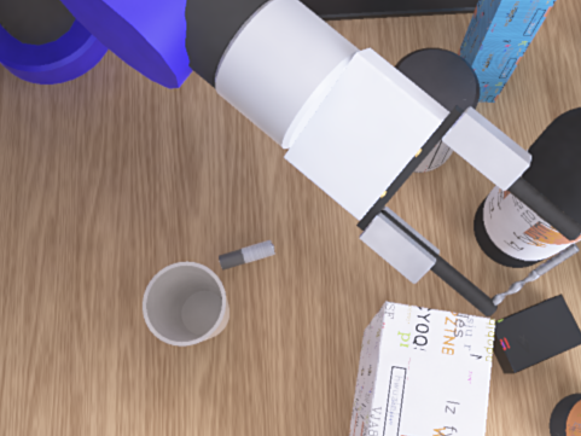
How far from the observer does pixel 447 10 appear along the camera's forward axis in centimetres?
62.0

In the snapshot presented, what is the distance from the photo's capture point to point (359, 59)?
34.6 centimetres

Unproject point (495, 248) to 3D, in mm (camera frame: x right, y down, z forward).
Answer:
(178, 26, 533)

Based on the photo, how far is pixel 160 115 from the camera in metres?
0.62

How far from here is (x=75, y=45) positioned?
0.60 meters

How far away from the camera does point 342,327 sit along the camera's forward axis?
55.7 centimetres

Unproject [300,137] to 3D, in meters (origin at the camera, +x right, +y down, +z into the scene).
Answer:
(0.006, -0.049, 0.377)

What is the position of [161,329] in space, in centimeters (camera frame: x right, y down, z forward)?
(-10.3, 8.9, 50.0)

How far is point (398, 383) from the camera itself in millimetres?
323

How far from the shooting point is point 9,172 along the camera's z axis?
615 mm

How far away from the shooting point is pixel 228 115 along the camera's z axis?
615mm

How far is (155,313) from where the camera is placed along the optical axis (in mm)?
506
